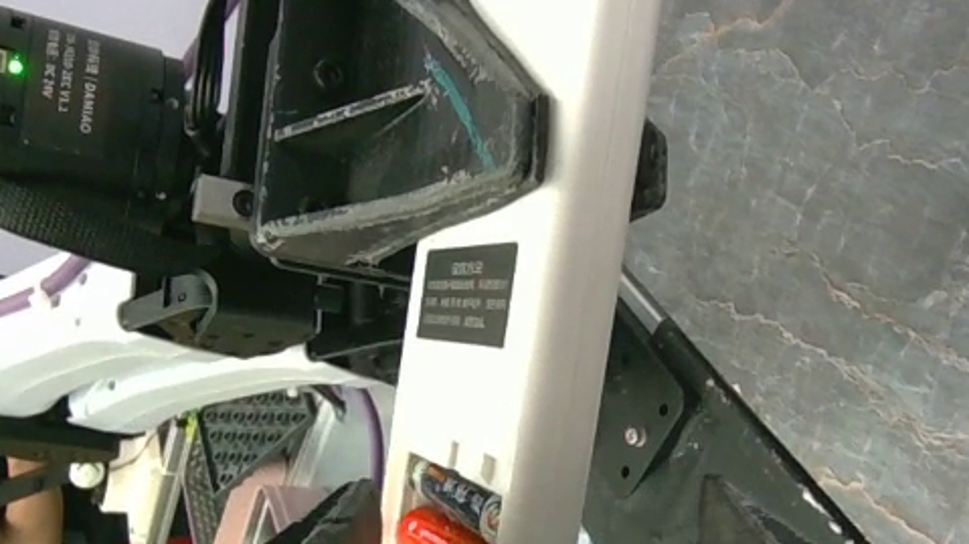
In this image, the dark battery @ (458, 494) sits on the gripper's left.
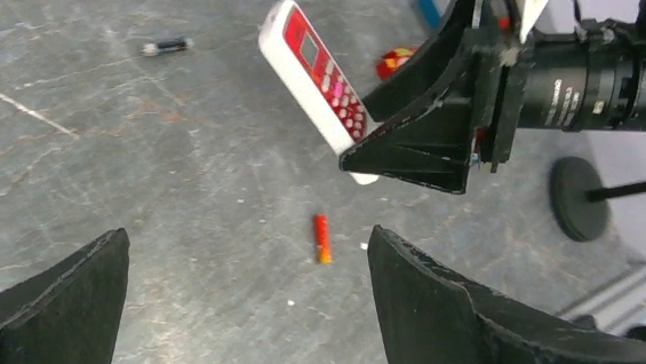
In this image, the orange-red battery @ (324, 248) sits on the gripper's right.
